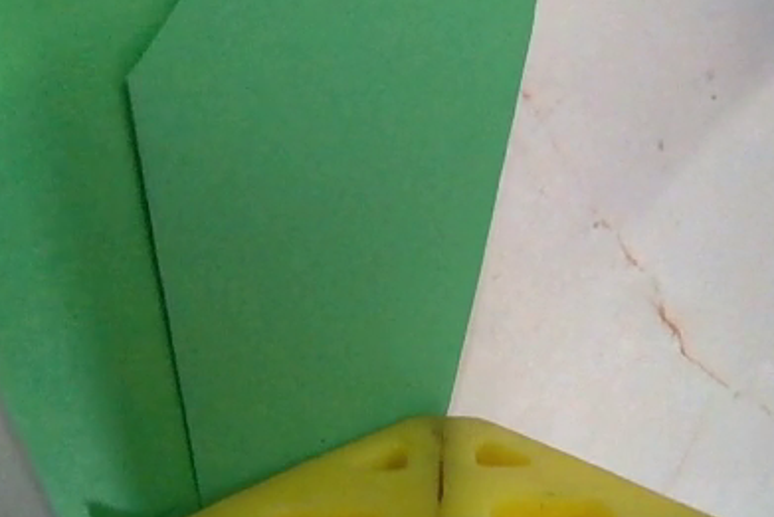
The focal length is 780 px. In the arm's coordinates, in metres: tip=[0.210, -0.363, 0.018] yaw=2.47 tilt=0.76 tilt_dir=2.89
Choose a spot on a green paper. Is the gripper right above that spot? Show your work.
Green paper: at (323, 90)
Going straight down, the gripper lands at: (432, 453)
Error right in the image ≈ -0.014 m
Error up in the image ≈ 0.045 m
Image right, in the arm's axes = (cos(yaw), sin(yaw)) = (cos(2.47), sin(2.47)) = (-0.783, 0.622)
Image up, in the arm's axes = (-sin(yaw), cos(yaw)) = (-0.622, -0.783)
Move = error right × image right + error up × image up = -0.014 × (-0.783, 0.622) + 0.045 × (-0.622, -0.783) = (-0.017, -0.044) m
Goal = tip + move = (0.210, -0.363) + (-0.017, -0.044) = (0.193, -0.407) m
Distance to move = √((-0.017)² + (-0.044)²) = 0.047 m
Lined up (within 0.02 m)? 0.047 ≥ 0.02, so no
